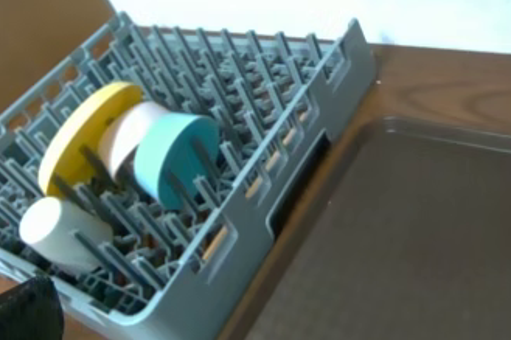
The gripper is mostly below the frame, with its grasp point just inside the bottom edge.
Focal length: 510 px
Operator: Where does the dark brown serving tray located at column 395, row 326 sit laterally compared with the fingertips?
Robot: Right 8.3 cm.
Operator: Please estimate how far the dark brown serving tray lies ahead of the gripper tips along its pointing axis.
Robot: 27.7 cm.
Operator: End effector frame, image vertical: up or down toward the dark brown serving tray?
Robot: Down.
